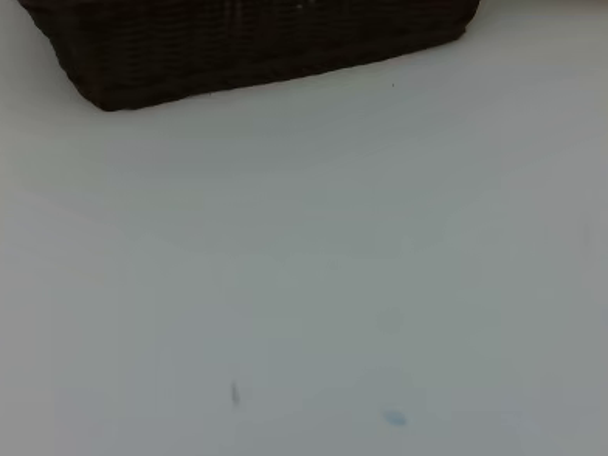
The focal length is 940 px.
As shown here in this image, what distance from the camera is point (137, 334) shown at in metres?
0.405

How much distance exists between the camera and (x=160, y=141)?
1.600 feet

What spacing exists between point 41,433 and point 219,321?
0.087m

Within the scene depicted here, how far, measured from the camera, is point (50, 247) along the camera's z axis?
0.438 metres

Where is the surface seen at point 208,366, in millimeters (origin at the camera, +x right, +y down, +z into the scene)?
(-40, 59, 395)

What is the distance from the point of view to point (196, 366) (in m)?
0.394

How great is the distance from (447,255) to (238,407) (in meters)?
0.126

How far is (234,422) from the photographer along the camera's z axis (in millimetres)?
376

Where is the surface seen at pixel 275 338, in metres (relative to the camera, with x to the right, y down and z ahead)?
(-0.012, 0.048, 0.405)

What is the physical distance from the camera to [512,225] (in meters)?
0.453

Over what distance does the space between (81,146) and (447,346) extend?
21.4cm

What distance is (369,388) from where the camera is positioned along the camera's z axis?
0.388 metres

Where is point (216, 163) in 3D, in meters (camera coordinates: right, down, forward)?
(-0.044, -0.033, 0.478)

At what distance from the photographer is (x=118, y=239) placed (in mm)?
442

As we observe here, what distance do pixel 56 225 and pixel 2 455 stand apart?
0.121m

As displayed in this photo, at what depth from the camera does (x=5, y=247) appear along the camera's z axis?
1.433ft

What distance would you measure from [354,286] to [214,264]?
6.5cm

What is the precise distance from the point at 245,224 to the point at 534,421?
16.2 cm
